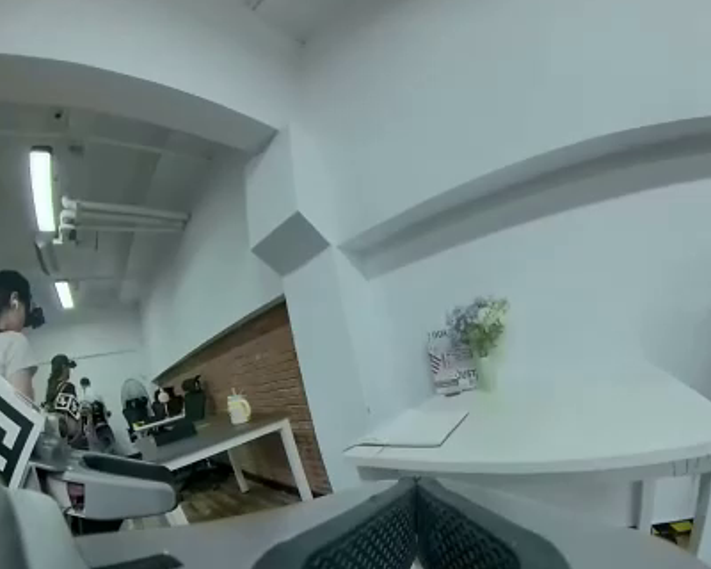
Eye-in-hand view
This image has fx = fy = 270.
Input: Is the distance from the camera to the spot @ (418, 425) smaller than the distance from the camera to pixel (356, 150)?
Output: yes
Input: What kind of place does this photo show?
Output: It shows an indoor room that looks like an office, with desks and white walls.
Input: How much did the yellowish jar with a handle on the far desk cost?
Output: I can't tell its cost from the photo.
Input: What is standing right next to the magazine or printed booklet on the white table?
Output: A vase of flowers
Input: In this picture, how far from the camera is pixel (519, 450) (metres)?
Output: ~0.350 meters
